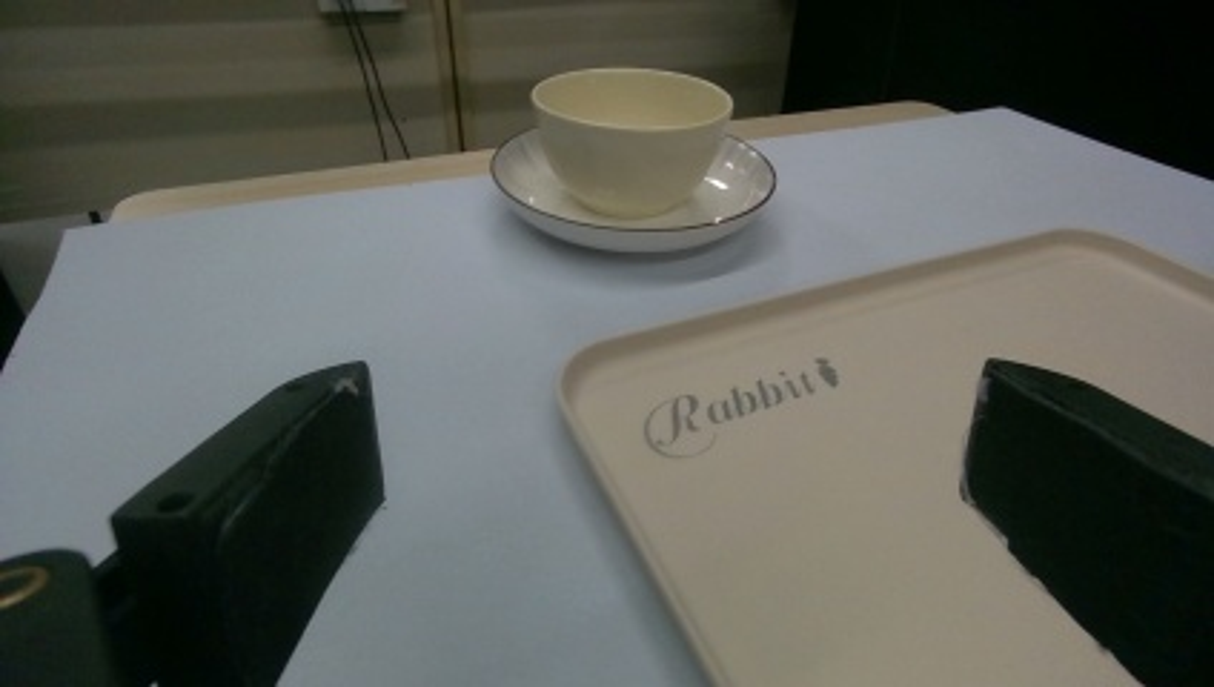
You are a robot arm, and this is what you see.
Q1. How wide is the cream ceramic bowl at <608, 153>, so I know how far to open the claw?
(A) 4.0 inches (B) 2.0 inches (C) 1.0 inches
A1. A

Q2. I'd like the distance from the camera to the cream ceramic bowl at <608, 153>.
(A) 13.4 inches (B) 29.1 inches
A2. A

